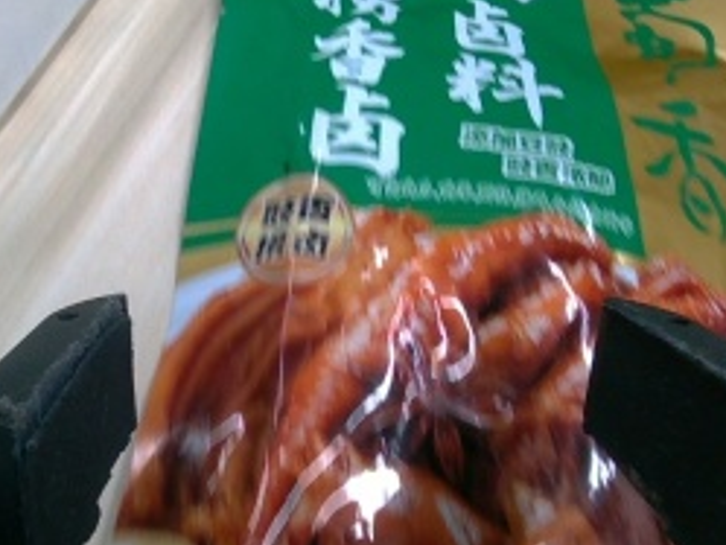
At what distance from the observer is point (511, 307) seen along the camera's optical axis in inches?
5.11

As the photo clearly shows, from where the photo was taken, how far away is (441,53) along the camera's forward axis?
0.551 ft

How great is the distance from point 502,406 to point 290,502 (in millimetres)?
44

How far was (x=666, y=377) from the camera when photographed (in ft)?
0.28

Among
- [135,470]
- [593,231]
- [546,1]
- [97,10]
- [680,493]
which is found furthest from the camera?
[546,1]

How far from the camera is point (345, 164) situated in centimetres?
14.4

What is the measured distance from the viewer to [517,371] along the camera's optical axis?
125 millimetres

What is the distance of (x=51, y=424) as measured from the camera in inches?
2.57

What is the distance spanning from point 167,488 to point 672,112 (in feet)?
0.51

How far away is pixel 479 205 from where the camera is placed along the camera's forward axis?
5.54 inches

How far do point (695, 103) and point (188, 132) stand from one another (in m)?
0.14

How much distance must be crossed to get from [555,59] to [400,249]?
7.9 centimetres

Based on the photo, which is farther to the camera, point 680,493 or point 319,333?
point 319,333

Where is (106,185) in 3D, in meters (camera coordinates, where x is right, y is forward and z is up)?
(-0.060, 0.143, 0.020)

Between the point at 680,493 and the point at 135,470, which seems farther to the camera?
the point at 135,470

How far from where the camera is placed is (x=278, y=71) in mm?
159

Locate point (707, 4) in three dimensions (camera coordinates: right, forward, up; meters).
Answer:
(0.105, 0.207, 0.082)

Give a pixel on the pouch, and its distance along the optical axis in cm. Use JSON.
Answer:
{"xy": [447, 307], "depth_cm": 12.7}
